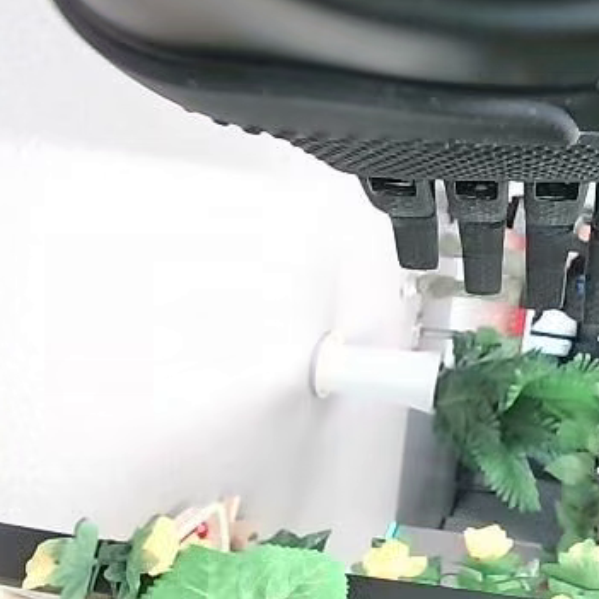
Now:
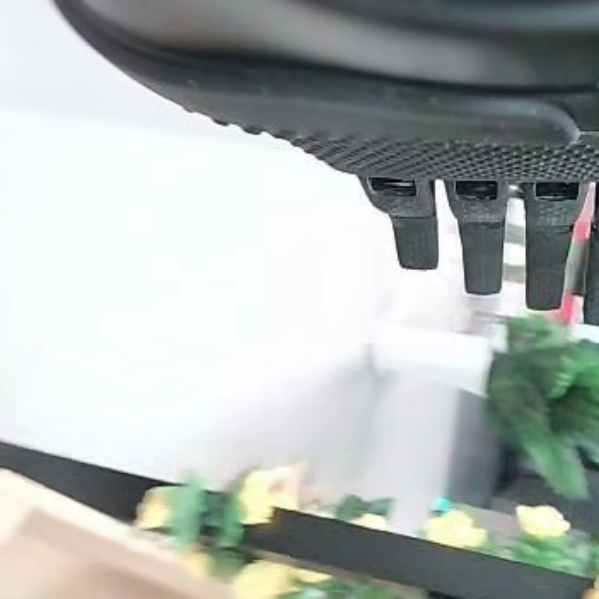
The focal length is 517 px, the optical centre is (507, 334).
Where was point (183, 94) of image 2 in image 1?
on the gripper
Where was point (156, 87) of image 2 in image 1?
on the gripper
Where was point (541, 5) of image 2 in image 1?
on the gripper
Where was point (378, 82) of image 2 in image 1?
on the gripper
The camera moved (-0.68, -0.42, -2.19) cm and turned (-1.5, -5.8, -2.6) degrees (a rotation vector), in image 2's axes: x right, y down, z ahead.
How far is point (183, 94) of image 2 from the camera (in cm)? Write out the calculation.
Same point in image 1: it moves with the camera, so can't triangulate
Depth by eye ~ 5.6 cm
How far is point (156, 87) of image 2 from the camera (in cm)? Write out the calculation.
Same point in image 1: it moves with the camera, so can't triangulate
Depth by eye ~ 5.6 cm
